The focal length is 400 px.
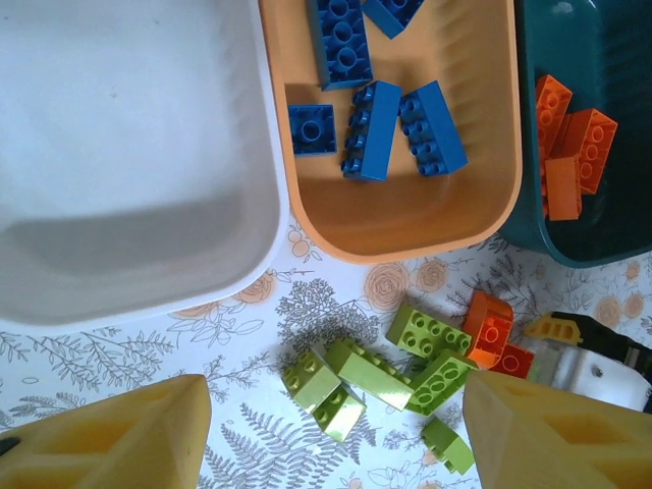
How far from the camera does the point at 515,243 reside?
0.338 meters

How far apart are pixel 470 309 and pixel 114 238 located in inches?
11.07

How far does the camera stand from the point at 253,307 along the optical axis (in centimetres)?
28.2

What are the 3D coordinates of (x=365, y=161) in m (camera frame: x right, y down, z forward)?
(0.024, -0.055, 0.263)

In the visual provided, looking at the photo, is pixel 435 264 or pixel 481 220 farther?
pixel 435 264

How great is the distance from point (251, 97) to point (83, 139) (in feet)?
0.343

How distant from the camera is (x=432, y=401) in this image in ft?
1.078

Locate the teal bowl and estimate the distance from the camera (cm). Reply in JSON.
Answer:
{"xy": [611, 250], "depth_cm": 31.8}

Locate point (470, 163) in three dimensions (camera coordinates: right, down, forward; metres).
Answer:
(0.108, -0.062, 0.303)

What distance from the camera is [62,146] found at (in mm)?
232

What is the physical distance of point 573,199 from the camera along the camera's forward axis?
29.6 centimetres

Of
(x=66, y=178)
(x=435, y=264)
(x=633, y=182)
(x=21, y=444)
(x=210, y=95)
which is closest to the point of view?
(x=21, y=444)

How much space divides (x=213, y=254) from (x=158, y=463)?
208mm

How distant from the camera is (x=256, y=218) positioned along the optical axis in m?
0.258

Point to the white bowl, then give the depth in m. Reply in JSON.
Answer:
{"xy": [122, 153], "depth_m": 0.243}

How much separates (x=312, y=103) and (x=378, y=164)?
6.5 centimetres

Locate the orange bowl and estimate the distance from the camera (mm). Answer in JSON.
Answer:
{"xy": [408, 219], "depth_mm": 307}

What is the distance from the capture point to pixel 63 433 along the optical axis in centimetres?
6.6

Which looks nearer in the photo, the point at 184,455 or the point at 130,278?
the point at 184,455

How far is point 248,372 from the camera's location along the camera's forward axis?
285mm
